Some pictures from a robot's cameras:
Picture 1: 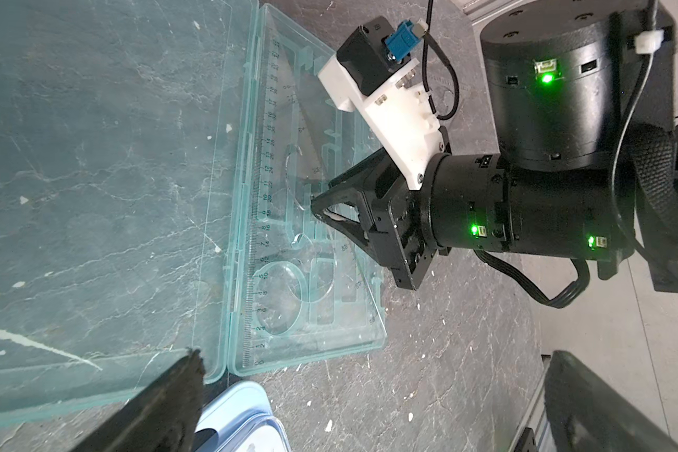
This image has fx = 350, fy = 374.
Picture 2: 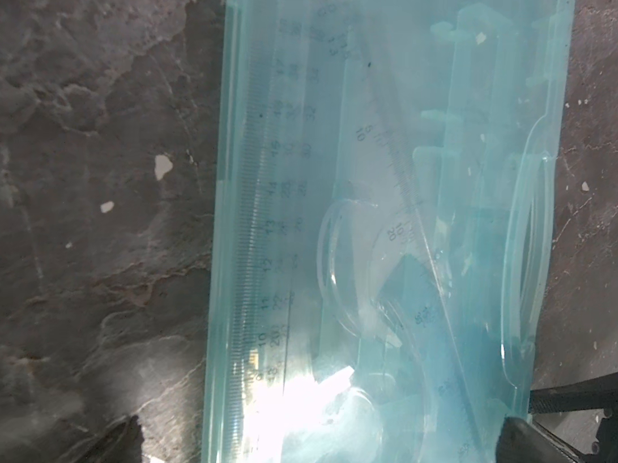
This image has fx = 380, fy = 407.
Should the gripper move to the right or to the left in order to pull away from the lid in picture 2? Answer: left
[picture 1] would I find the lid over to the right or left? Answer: left
